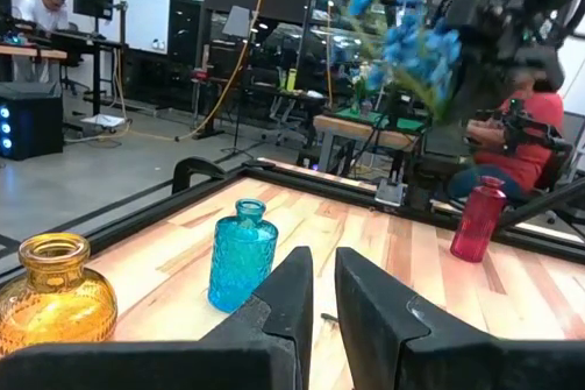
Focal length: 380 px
<question>is the blue vase at (241, 254) left of the jaws
Answer yes or no.</question>
<answer>yes</answer>
<question>How much does the wrist need to advance for the fingertips to be even with the blue vase at (241, 254)? Answer in inches. Roughly is fine. Write numbers in words.</question>
<answer>nine inches</answer>
